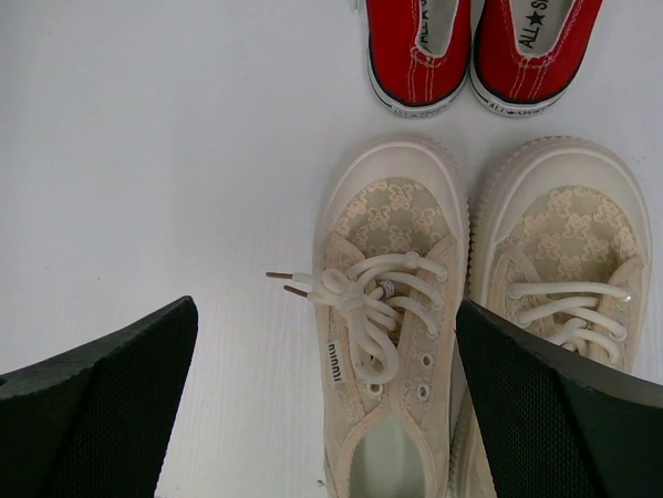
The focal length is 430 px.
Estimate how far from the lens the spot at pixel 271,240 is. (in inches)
12 in
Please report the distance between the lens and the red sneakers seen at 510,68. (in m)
0.23 m
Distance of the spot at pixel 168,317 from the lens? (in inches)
5 in
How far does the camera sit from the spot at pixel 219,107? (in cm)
32 cm
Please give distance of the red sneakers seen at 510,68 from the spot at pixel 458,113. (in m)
0.06 m
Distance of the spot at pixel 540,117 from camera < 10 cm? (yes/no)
no
